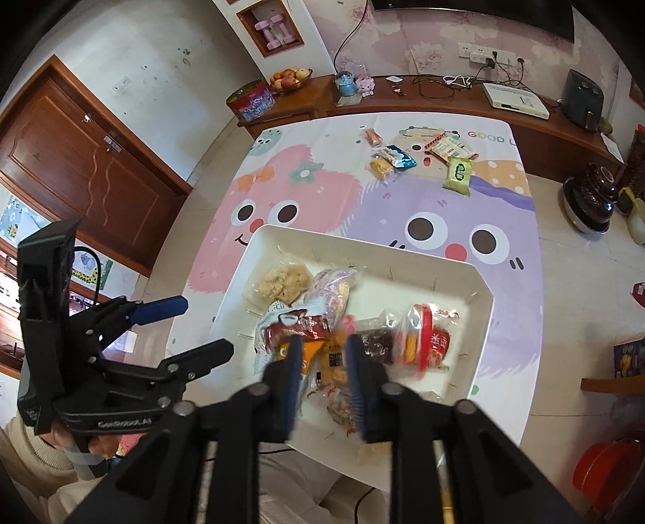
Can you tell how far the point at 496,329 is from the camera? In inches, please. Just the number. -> 10.0
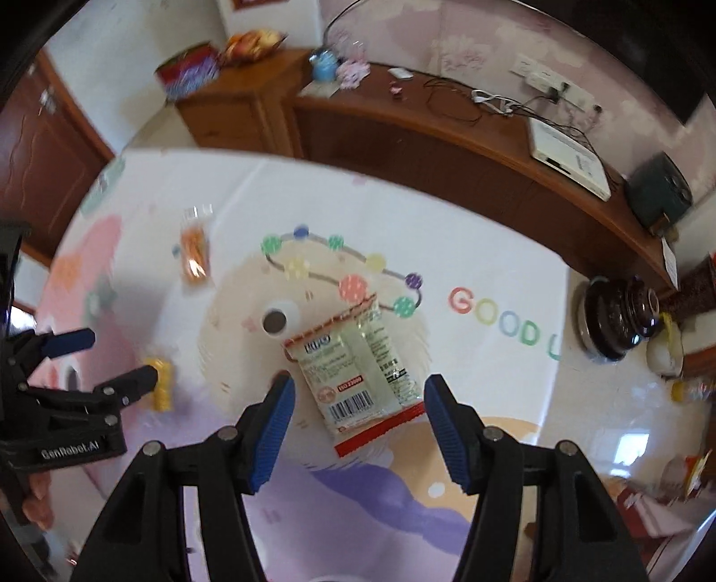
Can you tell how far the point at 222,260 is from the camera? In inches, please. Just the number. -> 8.0
